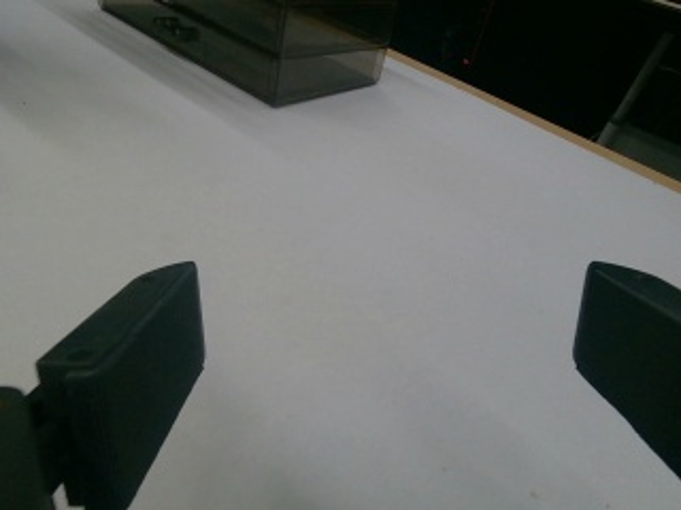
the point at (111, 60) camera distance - 0.344 metres
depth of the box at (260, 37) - 0.319 metres
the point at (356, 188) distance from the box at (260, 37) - 0.135 metres
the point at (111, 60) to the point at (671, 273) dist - 0.408 metres
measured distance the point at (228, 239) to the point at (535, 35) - 1.898 metres
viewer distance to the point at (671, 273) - 0.276 metres
